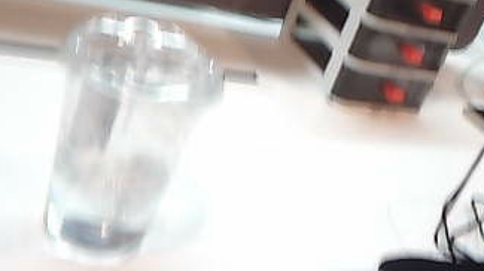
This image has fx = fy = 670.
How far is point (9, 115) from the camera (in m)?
0.51
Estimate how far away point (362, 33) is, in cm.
70.5
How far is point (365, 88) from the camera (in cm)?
73.5
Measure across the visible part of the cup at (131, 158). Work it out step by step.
True span ≈ 14.6 cm
Edge pixels: (120, 257), (149, 19)
Apparent span = sqrt((149 - 120)^2 + (257 - 19)^2) = 240 px
